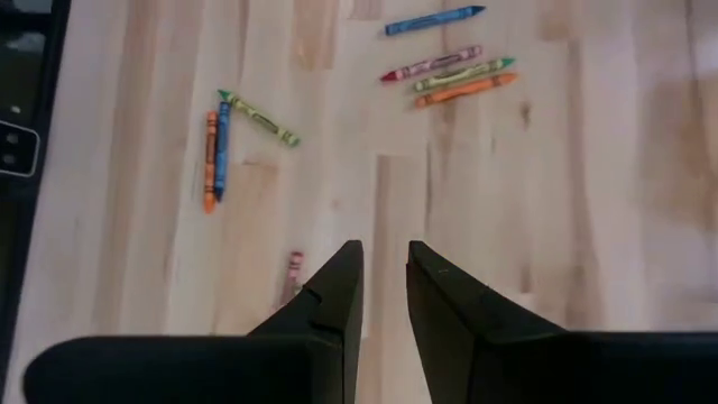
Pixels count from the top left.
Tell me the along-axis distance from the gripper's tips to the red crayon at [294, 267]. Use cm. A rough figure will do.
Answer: Close to 17 centimeters.
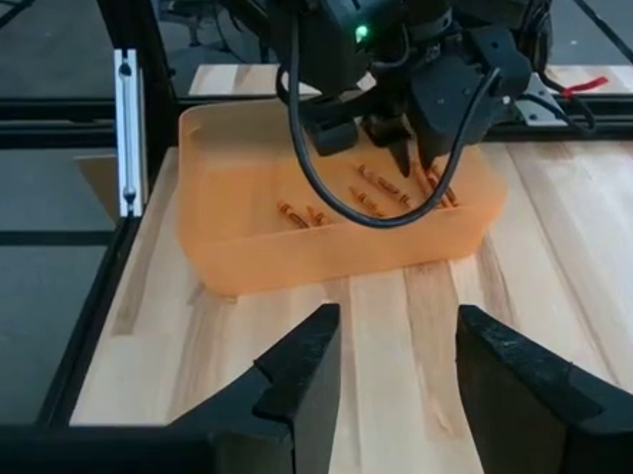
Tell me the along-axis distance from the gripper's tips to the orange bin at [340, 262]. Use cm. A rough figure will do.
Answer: Close to 25 centimeters.
